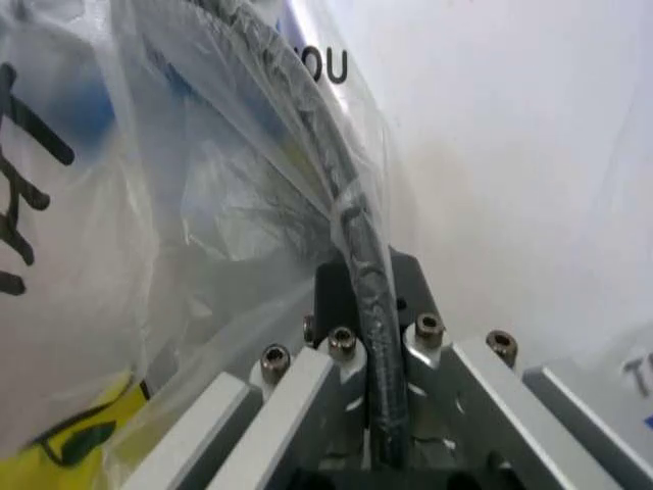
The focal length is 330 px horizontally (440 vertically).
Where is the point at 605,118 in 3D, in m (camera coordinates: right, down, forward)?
(0.261, -0.090, 0.302)

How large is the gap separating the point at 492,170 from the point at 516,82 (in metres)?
0.07

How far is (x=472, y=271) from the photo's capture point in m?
0.39

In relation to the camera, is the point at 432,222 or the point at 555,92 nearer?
the point at 555,92

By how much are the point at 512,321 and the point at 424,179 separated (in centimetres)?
16.4

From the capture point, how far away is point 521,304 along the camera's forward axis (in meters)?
0.38

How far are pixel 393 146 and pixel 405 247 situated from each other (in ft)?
0.31

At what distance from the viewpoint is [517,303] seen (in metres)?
0.38

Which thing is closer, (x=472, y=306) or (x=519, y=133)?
(x=519, y=133)

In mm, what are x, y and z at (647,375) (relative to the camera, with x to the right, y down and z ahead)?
(321, 94, 325)

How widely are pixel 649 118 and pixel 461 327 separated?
0.23m

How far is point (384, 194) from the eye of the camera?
0.39 meters

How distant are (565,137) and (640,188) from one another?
0.07 meters

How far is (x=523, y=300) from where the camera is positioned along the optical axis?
0.38m

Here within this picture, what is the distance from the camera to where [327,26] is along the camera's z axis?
0.36 m

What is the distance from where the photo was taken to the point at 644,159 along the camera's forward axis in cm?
30.1

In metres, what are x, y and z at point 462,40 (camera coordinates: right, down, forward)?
(0.137, -0.154, 0.323)

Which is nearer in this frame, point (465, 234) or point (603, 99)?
point (603, 99)

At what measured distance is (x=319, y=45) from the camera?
14.41 inches

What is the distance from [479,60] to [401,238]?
0.16 meters

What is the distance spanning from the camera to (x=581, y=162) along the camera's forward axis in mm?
319
